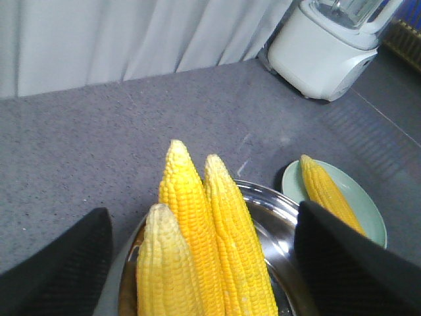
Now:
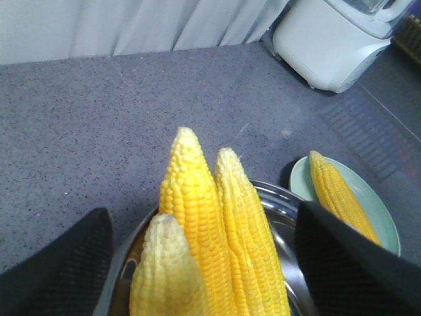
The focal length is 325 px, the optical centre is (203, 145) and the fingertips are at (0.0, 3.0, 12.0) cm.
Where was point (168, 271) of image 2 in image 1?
[162, 245]
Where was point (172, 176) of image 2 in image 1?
[167, 177]
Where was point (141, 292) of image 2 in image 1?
[144, 262]
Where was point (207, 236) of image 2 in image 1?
[195, 222]
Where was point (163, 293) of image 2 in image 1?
[159, 261]
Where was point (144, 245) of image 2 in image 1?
[145, 227]
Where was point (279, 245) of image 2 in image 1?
[261, 231]
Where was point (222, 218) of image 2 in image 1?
[208, 209]
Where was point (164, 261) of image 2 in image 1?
[160, 237]
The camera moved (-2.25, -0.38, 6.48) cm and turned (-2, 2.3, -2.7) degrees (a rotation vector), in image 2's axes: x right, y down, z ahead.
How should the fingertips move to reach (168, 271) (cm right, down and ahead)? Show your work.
Same point in image 1: (162, 245)
Lens distortion: small
Without the rotation = (162, 245) rotated by (2, -2.3, 2.7) degrees = (145, 231)
Disparity in y = 231 - 271 = -40 px
Pixels from centre = 231 - 145 = 86 px
Depth = (focal length * move down - pixels from centre * move ahead) / disparity = (325 * (-0.38) - 86 * 6.48) / (-40) = (-123.5 - 557.28) / (-40) = -680.78 / (-40) = 17.0 cm
Right of the camera = (x - centre x) * depth / focal length = (168 - 203) * 17.0 / 325 = -1.8 cm
Down from the camera = (y - centre y) * depth / focal length = (271 - 145) * 17.0 / 325 = 6.6 cm
From the fingertips = (right, down, depth) - fingertips = (-1.8, 6.6, 17.0) - (0.0, 3.0, 12.0) = (-1.8, 3.6, 5.0) cm
If I closed now, would that point be between the fingertips? no
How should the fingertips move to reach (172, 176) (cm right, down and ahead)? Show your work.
Same point in image 1: (167, 177)
Lens distortion: small
Without the rotation = (167, 177) rotated by (2, -2.3, 2.7) degrees = (153, 164)
Disparity in x = 153 - 172 = -19 px
Pixels from centre = 153 - 203 = -50 px
Depth = (focal length * move right - pixels from centre * move ahead) / disparity = (325 * (-2.25) - (-50) * 6.48) / (-19) = (-731.25 - (-324)) / (-19) = -407.25 / (-19) = 21.4 cm
Right of the camera = (x - centre x) * depth / focal length = (172 - 203) * 21.4 / 325 = -2.0 cm
Down from the camera = (y - centre y) * depth / focal length = (176 - 145) * 21.4 / 325 = 2.0 cm
From the fingertips = (right, down, depth) - fingertips = (-2.0, 2.0, 21.4) - (0.0, 3.0, 12.0) = (-2.0, -1.0, 9.4) cm
If I closed now, would that point be between the fingertips? no
